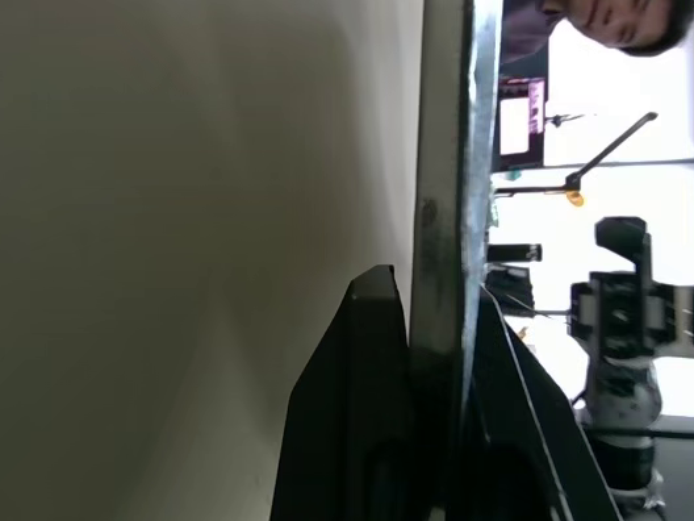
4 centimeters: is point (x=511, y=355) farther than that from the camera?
yes

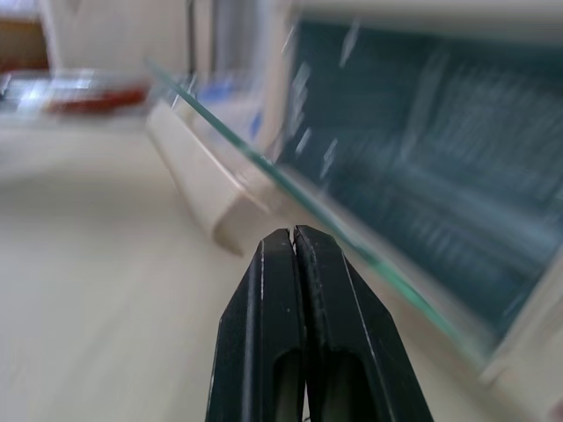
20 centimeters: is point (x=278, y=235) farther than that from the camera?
no

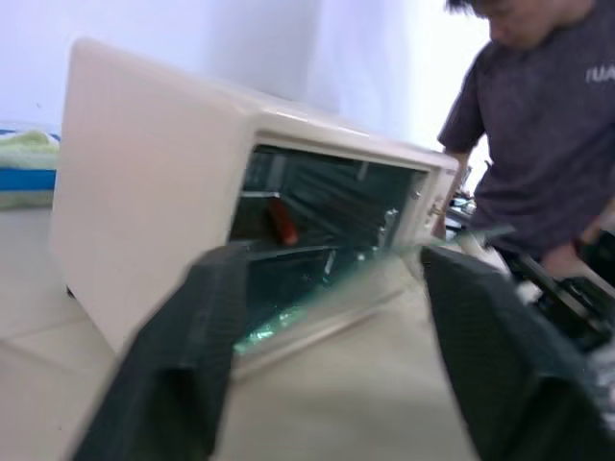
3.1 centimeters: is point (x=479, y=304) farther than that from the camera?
yes

